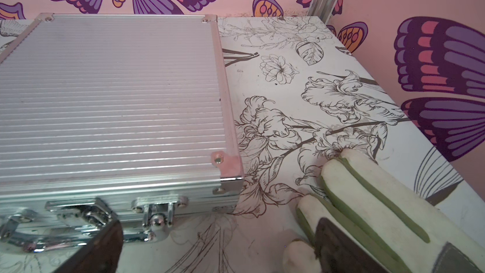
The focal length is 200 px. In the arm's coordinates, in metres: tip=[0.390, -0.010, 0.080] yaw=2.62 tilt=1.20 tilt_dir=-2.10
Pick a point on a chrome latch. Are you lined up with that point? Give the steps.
Chrome latch: pixel (97, 213)
Where the gripper would land if lowered straight down: (216, 259)
Error right in the image ≈ -0.077 m
Error up in the image ≈ 0.014 m
Image right, in the arm's axes = (cos(yaw), sin(yaw)) = (cos(2.62), sin(2.62)) = (-0.867, 0.498)
Image up, in the arm's axes = (-sin(yaw), cos(yaw)) = (-0.498, -0.867)
Move = error right × image right + error up × image up = -0.077 × (-0.867, 0.498) + 0.014 × (-0.498, -0.867) = (0.060, -0.050) m
New position = tip + move = (0.390, -0.010) + (0.060, -0.050) = (0.450, -0.060) m
Distance to move = √(0.060² + (-0.050)²) = 0.078 m
Lined up (within 0.02 m)? 0.078 ≥ 0.02, so no
